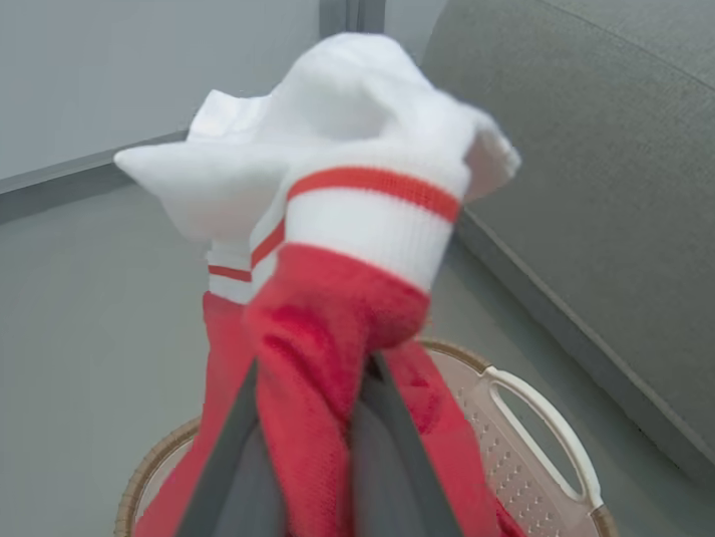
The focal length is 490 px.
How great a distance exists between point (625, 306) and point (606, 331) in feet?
0.12

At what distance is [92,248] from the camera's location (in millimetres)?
643

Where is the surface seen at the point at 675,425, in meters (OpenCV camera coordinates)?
(0.261, 0.129, 0.423)

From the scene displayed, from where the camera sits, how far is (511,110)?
18.57 inches

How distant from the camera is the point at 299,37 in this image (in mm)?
717

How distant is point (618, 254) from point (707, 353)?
0.10 metres

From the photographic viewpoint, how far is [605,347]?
461 mm

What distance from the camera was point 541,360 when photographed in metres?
0.58

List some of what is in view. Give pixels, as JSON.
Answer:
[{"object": "white cuff", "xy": [354, 138]}]

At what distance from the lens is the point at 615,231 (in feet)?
1.36

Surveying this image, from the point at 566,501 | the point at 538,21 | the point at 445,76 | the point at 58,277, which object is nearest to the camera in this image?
the point at 566,501

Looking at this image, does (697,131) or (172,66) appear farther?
(172,66)

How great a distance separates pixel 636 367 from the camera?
0.44m

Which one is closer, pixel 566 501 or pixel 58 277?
pixel 566 501

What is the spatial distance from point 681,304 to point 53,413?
585 millimetres

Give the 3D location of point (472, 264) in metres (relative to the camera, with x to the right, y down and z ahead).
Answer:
(0.152, -0.006, 0.674)

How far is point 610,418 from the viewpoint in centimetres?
54.3

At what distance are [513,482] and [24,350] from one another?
21.01 inches
